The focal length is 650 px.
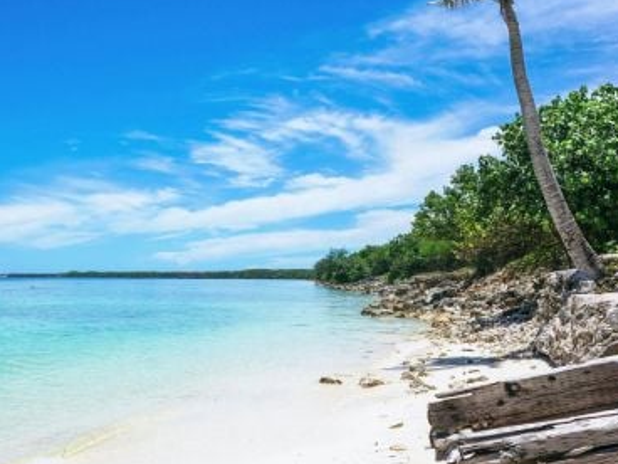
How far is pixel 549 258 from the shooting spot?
96.7 ft

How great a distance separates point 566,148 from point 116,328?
76.2 ft

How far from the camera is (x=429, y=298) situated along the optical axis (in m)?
42.4

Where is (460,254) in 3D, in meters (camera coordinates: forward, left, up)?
(44.95, -9.92, -1.45)

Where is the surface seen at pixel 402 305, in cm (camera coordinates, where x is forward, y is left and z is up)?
(4167, -564, -447)

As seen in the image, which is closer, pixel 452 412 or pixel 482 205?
pixel 452 412

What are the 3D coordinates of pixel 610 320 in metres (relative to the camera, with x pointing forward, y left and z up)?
(10.30, -4.39, -1.28)

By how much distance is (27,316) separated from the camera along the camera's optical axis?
4556cm

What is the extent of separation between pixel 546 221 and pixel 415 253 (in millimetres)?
54491

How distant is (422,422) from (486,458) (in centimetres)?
483

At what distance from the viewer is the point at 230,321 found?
38.4 m

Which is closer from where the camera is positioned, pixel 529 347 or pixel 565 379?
pixel 565 379

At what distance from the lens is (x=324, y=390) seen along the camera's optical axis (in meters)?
14.2

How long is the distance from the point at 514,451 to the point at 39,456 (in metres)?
7.50

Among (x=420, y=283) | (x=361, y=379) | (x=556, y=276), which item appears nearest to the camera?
(x=361, y=379)

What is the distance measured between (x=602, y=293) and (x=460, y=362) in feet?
12.6

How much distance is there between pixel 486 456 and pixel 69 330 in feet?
103

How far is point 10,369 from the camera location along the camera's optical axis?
18646 millimetres

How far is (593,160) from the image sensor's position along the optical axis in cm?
2206

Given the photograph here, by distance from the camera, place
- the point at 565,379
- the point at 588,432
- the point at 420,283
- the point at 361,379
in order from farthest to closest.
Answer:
the point at 420,283
the point at 361,379
the point at 565,379
the point at 588,432

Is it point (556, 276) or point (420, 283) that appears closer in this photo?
point (556, 276)

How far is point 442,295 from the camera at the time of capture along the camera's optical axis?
42.0m

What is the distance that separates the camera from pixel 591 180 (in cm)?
2214
